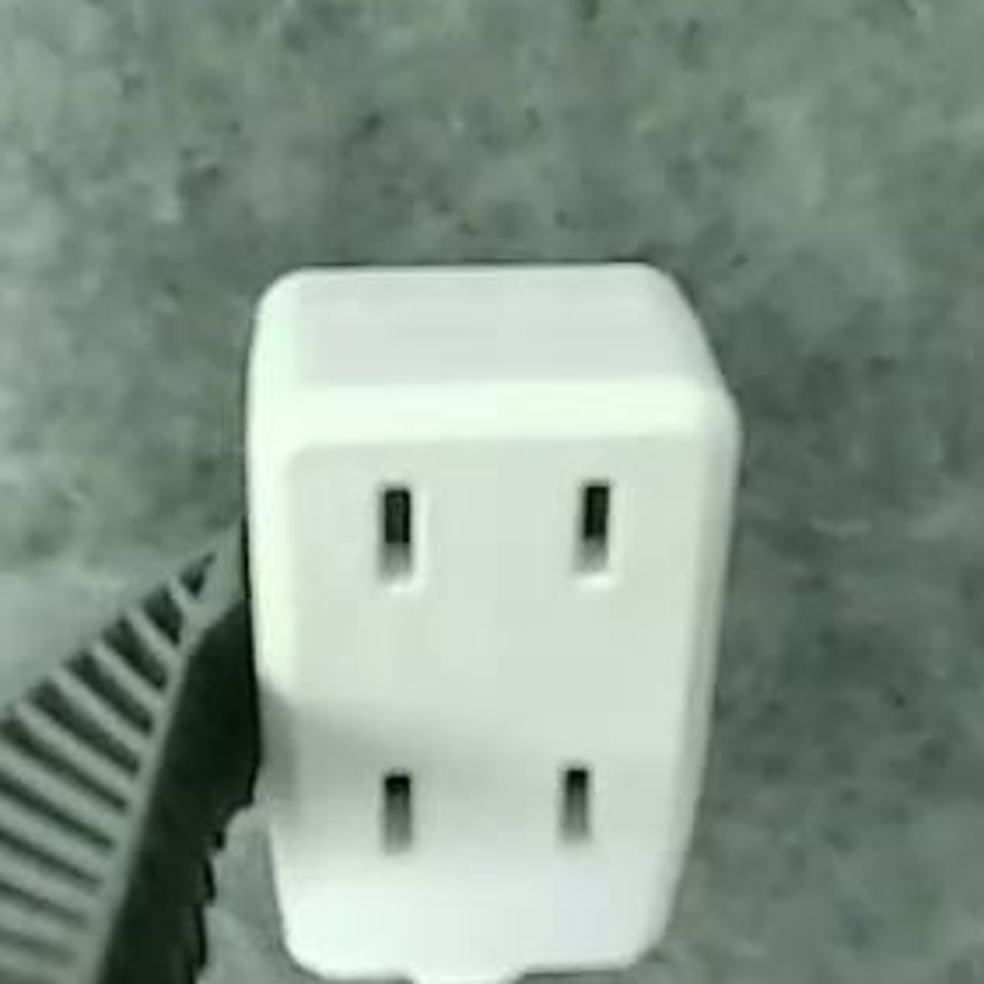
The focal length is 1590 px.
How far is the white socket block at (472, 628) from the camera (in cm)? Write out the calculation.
True span: about 2.7 cm
Opposite edges: (253, 628), (716, 628)
Span in the image = 716 - 253 = 463 px
Depth = focal length * true span / span in the image = 1590 * 2.7 / 463 = 9.3 cm
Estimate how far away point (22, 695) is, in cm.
9.8
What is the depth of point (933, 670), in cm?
11.3
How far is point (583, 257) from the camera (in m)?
0.10
